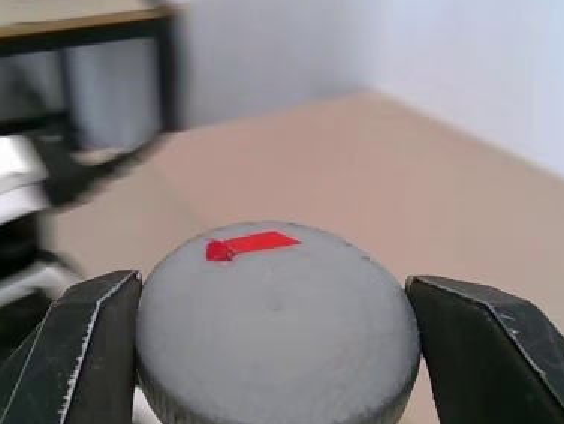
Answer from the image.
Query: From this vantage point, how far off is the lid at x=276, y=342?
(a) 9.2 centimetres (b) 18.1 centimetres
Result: a
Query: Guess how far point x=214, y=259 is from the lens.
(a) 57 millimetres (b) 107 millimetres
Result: b
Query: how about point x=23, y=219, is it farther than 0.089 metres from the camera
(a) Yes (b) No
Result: a
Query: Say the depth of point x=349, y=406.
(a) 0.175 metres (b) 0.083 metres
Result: b
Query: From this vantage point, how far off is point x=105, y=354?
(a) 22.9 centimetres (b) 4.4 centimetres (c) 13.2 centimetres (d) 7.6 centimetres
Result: d
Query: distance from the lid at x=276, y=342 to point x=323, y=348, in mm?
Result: 7 millimetres
